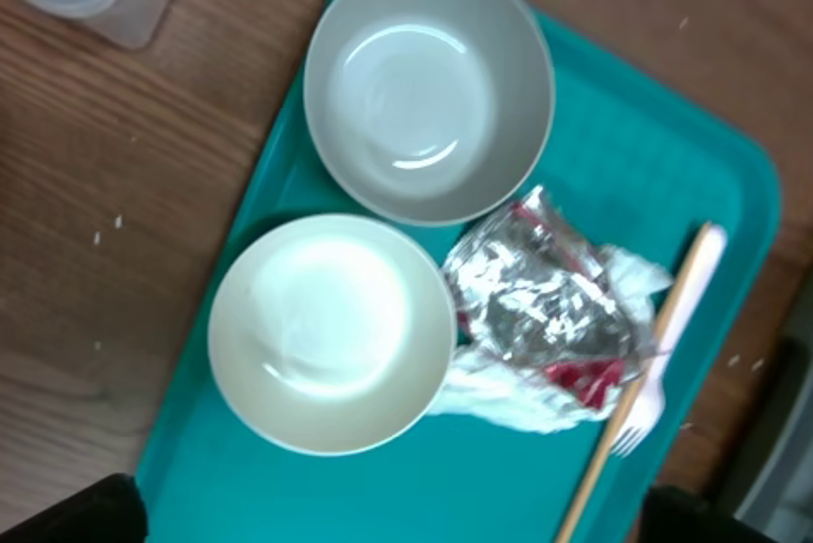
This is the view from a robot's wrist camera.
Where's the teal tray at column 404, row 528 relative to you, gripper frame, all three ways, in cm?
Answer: Right by 0.7 centimetres / down by 20.4 centimetres / forward by 18.0 centimetres.
